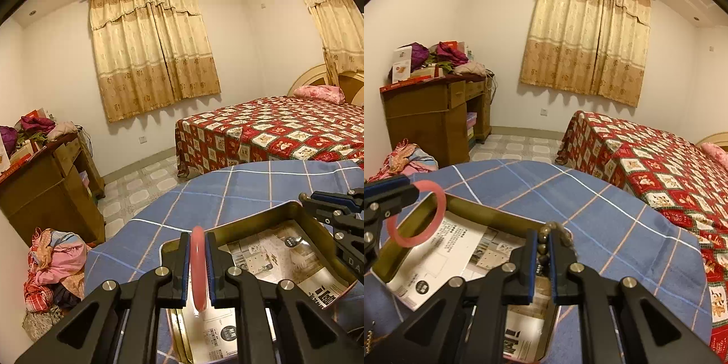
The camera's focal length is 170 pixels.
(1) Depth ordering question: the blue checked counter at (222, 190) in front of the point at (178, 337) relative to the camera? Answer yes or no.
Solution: no
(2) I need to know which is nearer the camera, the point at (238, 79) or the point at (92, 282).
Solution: the point at (92, 282)
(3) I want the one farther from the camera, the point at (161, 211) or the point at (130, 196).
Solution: the point at (130, 196)
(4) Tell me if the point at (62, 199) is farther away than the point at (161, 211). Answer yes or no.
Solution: yes
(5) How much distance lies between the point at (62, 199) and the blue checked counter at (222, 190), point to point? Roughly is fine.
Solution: approximately 95 centimetres
